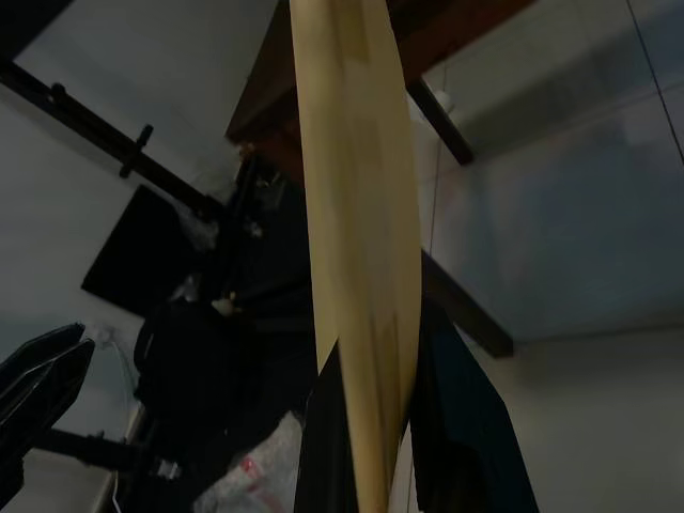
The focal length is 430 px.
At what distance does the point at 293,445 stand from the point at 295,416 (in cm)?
6.6

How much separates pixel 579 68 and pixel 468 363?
1.149m

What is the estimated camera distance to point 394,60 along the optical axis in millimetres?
99

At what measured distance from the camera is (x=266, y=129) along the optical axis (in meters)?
0.415

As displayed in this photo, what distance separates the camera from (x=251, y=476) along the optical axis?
2.842ft

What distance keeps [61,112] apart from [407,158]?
4.809ft

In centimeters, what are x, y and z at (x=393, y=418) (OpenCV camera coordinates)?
(0.8, 2.6, 6.7)

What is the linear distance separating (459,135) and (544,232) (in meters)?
0.341

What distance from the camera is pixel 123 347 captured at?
1397 mm

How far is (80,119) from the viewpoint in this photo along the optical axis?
1.270 metres

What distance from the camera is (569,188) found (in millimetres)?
862

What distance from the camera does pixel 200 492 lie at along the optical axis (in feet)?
3.429

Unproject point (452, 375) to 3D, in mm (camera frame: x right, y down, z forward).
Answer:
(19, 21, 73)

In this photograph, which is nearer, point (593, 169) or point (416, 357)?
point (416, 357)

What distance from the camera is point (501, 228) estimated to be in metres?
0.908

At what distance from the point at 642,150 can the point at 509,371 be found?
0.490 m

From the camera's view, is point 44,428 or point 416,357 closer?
point 416,357

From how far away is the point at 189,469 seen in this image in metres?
1.112

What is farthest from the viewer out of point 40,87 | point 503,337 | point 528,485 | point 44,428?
point 40,87

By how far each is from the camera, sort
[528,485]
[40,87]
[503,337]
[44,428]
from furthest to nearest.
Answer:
[40,87] > [503,337] > [44,428] > [528,485]

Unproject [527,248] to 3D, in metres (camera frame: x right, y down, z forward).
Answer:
(0.367, -0.002, 0.852)

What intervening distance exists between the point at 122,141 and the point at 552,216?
1.233 metres
